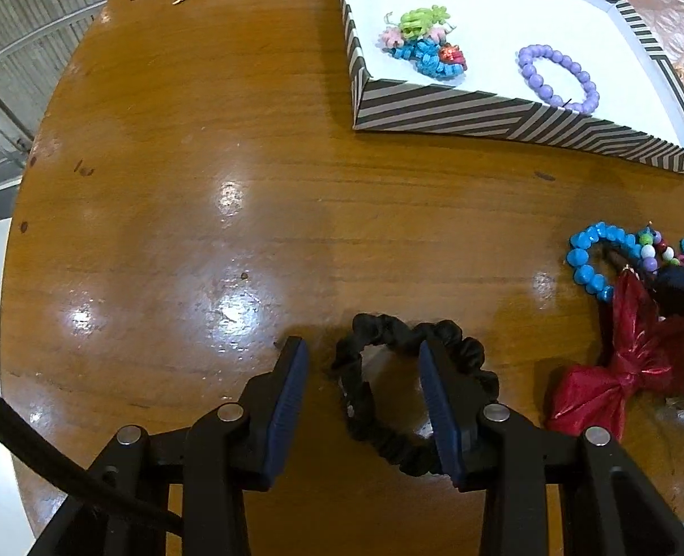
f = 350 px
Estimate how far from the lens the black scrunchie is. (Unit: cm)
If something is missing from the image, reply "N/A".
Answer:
About 13.1 cm.
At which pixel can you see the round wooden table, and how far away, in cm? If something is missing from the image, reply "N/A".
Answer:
<195, 160>, 14.3 cm
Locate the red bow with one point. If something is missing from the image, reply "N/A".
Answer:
<625, 364>
